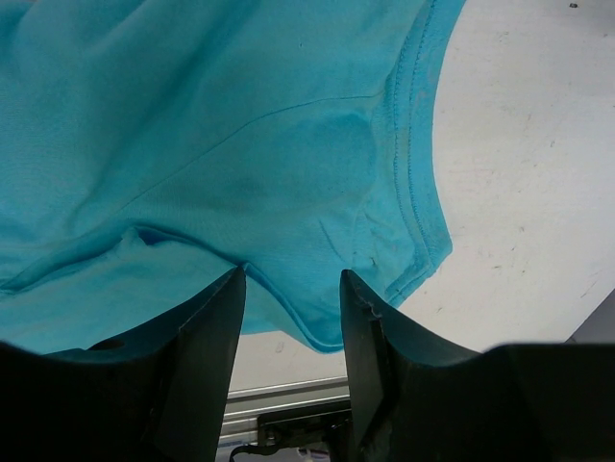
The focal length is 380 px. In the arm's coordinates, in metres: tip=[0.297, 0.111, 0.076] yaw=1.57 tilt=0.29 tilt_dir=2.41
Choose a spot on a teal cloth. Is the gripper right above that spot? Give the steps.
Teal cloth: at (186, 140)
Spot straight below the gripper: (277, 213)
Offset right in the image ≈ -0.035 m
Offset up in the image ≈ 0.040 m
Image right, in the arm's axes = (cos(yaw), sin(yaw)) = (cos(1.57), sin(1.57)) = (0.001, 1.000)
Image up, in the arm's axes = (-sin(yaw), cos(yaw)) = (-1.000, 0.001)
Move = offset right × image right + offset up × image up = -0.035 × (0.001, 1.000) + 0.040 × (-1.000, 0.001) = (-0.040, -0.035) m
New position = tip + move = (0.297, 0.111) + (-0.040, -0.035) = (0.257, 0.076) m
Length of the move = √((-0.040)² + (-0.035)²) = 0.053 m
Lined up (within 0.02 m)? 0.053 ≥ 0.02, so no
